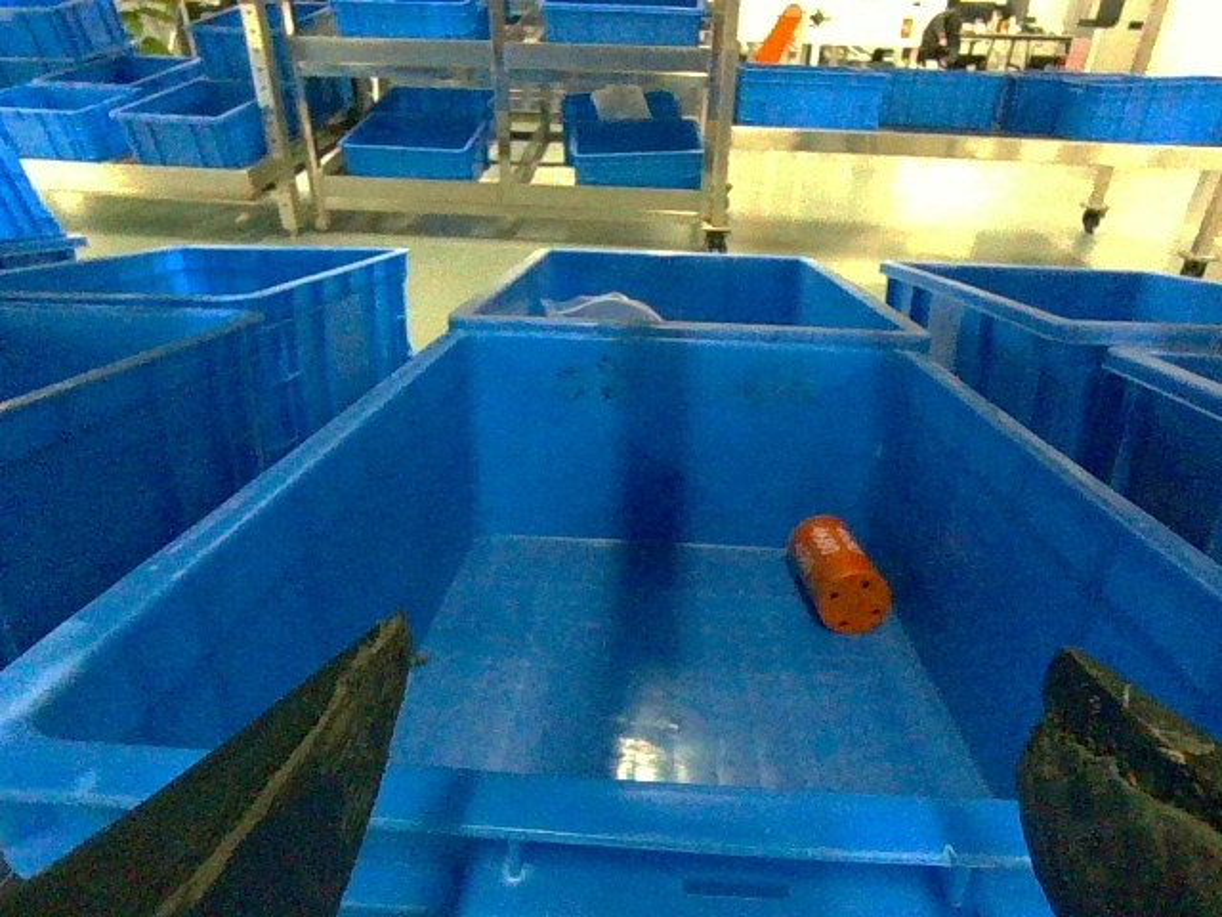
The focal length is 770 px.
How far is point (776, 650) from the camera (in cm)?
46.2
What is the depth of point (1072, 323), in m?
0.548
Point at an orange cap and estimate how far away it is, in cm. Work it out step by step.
Pixel: (850, 593)
Endpoints: (802, 524), (871, 627)
Size in pixels = sqrt((871 - 802)**2 + (627 - 524)**2) = 124 px
True size ~ 8.1 cm
Depth = focal length * true size / size in pixels = 770 * 8.1 / 124 = 50.3 cm
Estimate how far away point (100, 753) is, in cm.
15.0
